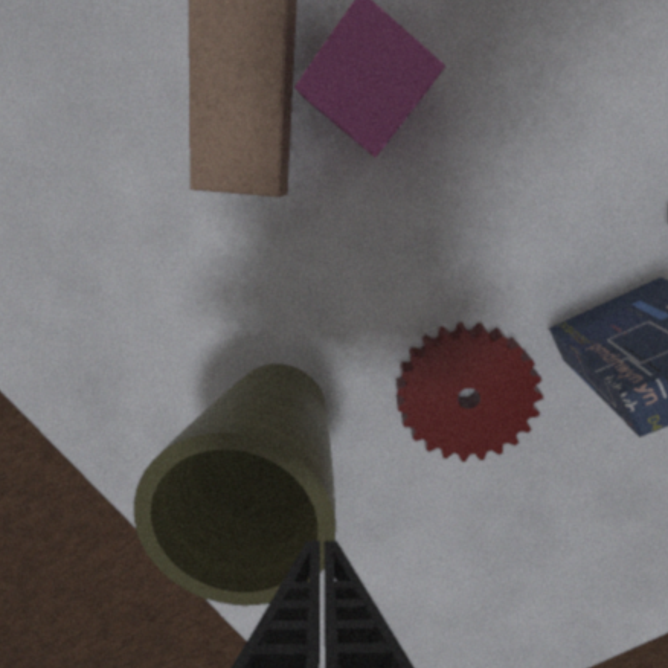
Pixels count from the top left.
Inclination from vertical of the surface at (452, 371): 90°
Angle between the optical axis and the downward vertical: 19°
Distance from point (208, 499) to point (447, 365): 96 millimeters
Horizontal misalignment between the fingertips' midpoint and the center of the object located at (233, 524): 34 millimeters
